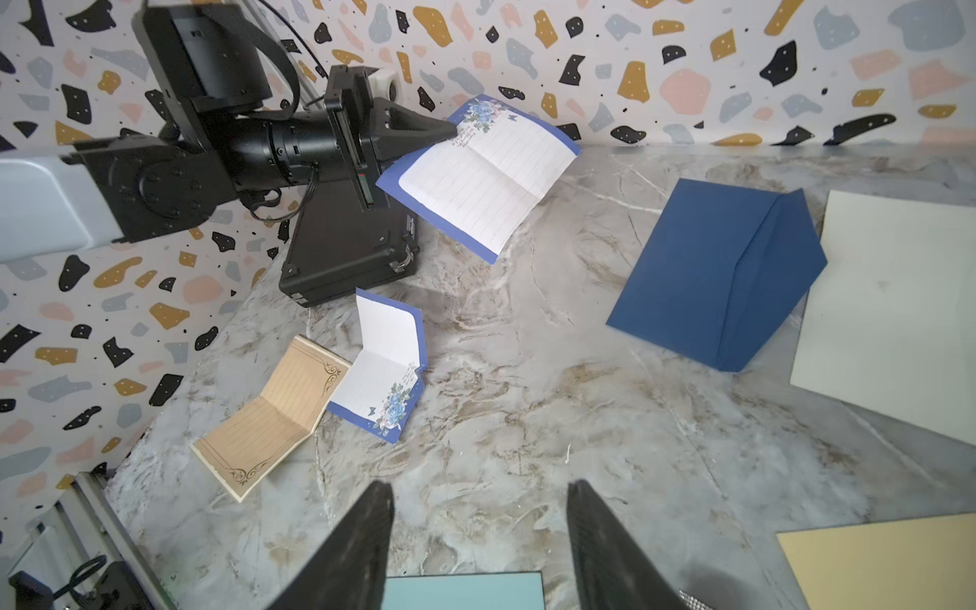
In a selfie-style mirrored version of this photo, is the envelope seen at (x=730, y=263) on the left side?
=> yes
Which side should I shove the envelope from, right or left, so it slides out of the frame across the more distant side edge?
=> right
